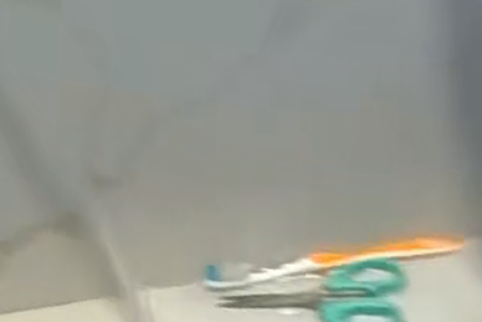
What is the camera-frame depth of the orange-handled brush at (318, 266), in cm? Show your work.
Edge pixels: (203, 283), (462, 239)
True span across the view ≈ 17.8 cm
Span in pixels = √((462 − 203)² + (283 − 239)²) = 263 px
Focal length ≈ 960 px
Depth = focal length × true span / span in pixels = 960 × 17.8 / 263 = 65.0 cm
